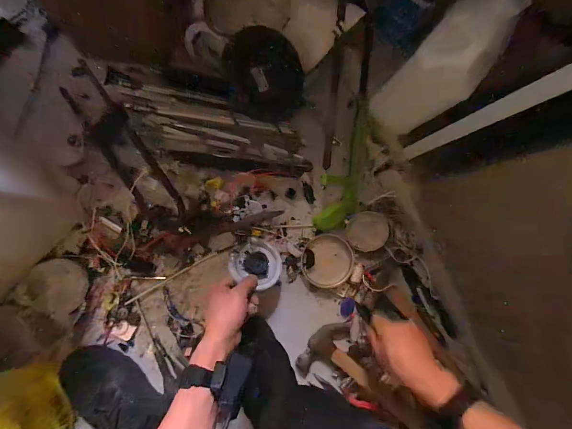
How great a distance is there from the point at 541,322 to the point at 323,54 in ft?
1.94

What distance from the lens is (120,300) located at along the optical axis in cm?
53.3

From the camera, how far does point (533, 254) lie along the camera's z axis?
1.492 ft

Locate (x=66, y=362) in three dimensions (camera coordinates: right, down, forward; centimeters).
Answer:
(-39.3, 26.6, 50.8)

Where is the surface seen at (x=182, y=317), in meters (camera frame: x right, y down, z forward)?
(-0.201, 0.200, 0.552)

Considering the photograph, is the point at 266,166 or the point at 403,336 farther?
the point at 266,166

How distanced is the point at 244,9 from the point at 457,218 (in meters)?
0.56

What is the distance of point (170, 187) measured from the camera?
55.1 cm

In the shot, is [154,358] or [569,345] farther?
[154,358]

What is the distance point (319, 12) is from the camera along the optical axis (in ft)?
1.67

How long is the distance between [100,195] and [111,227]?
0.08m

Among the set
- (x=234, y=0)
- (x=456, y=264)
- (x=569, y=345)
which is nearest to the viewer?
(x=569, y=345)

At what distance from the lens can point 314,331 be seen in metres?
0.60

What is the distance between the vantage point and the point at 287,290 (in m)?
0.60

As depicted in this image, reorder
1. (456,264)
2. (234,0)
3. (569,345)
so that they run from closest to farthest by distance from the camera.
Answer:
(569,345) < (234,0) < (456,264)

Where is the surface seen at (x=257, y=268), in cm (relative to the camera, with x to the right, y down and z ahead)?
(-5.3, 10.1, 52.5)

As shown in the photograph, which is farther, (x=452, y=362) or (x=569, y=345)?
(x=452, y=362)

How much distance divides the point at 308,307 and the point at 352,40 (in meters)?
0.53

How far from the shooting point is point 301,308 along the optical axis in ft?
1.97

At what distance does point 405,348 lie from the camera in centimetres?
44.4

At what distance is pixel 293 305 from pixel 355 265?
0.15m

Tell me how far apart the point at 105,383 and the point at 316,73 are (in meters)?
0.73

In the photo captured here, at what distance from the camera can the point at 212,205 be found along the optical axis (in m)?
0.57
